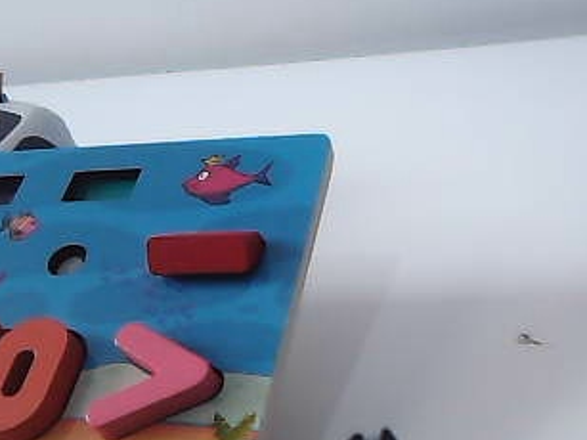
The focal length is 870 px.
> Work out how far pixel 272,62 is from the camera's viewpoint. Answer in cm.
64 cm
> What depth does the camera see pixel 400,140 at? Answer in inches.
18 in
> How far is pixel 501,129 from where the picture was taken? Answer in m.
0.43 m
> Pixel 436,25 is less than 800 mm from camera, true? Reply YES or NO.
YES
